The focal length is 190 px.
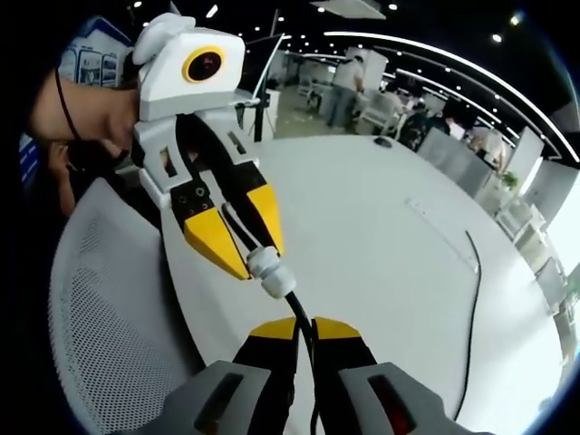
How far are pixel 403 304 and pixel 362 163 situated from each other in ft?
1.618

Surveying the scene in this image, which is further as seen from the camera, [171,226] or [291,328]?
[171,226]

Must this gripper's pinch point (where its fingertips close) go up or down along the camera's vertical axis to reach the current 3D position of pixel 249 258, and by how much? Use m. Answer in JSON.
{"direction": "up", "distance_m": 0.042}

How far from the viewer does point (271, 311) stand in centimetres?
23.9

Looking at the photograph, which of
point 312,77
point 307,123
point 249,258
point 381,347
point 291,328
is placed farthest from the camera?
point 312,77

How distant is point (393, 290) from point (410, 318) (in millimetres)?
60

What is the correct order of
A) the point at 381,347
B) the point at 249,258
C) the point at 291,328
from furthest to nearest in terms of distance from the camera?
the point at 381,347
the point at 249,258
the point at 291,328

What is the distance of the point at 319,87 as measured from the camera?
11.285 feet

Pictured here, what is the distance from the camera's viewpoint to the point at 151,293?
20.5 cm

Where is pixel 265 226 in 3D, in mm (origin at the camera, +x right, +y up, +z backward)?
(-21, 0, -121)

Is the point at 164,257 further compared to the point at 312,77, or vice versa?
the point at 312,77

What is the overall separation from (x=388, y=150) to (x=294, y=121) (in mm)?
2757

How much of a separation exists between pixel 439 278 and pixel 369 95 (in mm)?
3110

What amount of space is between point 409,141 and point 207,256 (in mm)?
2564

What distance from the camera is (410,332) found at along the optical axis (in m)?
0.232

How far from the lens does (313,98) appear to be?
12.192ft

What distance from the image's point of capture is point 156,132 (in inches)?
3.54

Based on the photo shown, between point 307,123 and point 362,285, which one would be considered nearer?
point 362,285

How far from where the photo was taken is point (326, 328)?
0.288 feet

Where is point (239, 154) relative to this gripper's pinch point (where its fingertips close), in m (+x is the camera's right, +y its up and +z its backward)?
(-0.046, 0.113, -0.001)

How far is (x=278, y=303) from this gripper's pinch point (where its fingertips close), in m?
0.135

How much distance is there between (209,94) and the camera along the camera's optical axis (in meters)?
0.102

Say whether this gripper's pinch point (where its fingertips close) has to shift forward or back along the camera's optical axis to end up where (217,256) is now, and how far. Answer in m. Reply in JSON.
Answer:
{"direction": "back", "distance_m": 0.027}

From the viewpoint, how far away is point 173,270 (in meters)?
0.249

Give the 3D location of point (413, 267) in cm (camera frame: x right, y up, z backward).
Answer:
(22.8, -8.3, -32.6)

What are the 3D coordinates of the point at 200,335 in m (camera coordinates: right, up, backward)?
(-0.126, -0.142, -0.194)

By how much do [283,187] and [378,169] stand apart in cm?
36.9
